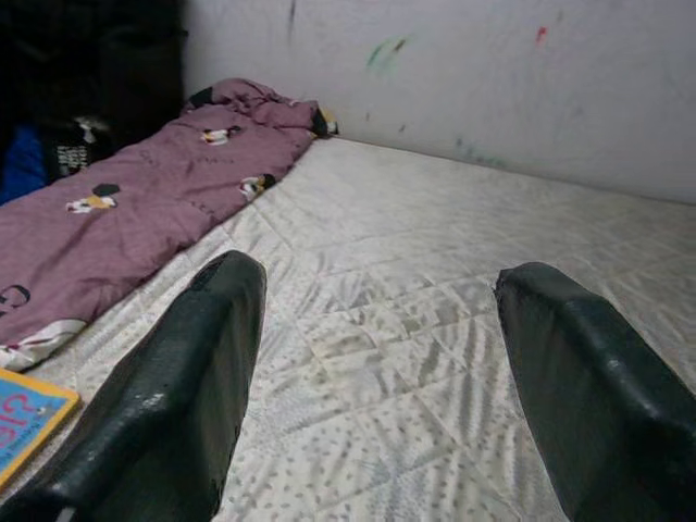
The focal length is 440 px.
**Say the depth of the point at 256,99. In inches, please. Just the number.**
54.9

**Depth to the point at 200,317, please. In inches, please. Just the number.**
2.7

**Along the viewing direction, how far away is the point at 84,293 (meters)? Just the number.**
0.646

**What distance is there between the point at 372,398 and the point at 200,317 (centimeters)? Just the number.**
53.1

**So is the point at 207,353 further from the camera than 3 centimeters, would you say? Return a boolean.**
True

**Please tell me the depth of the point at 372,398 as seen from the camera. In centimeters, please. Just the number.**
56.8

